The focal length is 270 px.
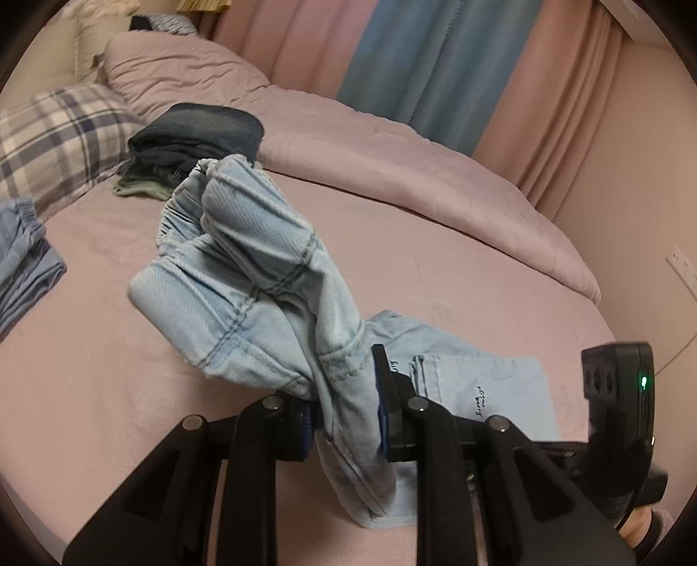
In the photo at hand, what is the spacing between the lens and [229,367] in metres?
0.076

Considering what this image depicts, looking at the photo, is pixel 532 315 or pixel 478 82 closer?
pixel 532 315

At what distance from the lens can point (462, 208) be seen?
55.1cm

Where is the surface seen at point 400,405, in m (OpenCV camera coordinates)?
(0.017, 0.038, 0.079)

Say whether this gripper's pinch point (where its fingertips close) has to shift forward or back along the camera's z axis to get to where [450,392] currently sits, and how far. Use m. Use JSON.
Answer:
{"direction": "forward", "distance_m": 0.102}

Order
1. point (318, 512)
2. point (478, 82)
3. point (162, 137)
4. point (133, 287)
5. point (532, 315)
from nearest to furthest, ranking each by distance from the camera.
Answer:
point (133, 287) < point (318, 512) < point (162, 137) < point (532, 315) < point (478, 82)

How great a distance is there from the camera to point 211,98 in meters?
0.556

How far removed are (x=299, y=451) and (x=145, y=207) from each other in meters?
0.402

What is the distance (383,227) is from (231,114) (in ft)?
1.165

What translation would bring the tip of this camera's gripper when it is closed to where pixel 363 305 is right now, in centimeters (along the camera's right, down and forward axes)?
(1.7, -1.2, 17.0)

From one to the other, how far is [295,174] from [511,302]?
487 mm

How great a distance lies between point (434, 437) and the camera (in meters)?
0.061

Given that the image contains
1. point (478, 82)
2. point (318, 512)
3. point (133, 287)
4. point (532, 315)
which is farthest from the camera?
point (478, 82)

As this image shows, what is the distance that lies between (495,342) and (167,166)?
52.8 cm

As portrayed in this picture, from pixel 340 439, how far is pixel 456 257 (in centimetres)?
46.6

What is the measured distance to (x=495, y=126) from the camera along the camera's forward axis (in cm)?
108.9

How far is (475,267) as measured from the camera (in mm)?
481

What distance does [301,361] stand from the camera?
0.082 meters

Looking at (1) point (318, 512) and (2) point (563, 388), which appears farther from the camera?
(2) point (563, 388)

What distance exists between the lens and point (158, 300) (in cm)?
6.9

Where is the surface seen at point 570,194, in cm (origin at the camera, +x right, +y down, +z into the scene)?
(136.5, -56.0, 115.2)

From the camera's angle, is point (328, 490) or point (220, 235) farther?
point (328, 490)

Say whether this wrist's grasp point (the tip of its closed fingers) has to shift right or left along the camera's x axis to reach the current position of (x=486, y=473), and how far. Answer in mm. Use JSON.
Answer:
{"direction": "right", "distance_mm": 38}

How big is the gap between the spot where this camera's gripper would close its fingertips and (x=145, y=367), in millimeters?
165

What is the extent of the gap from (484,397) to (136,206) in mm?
518

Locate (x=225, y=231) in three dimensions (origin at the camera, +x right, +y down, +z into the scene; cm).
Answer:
(-3.7, -1.6, 7.4)

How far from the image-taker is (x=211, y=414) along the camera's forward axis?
15.8 centimetres
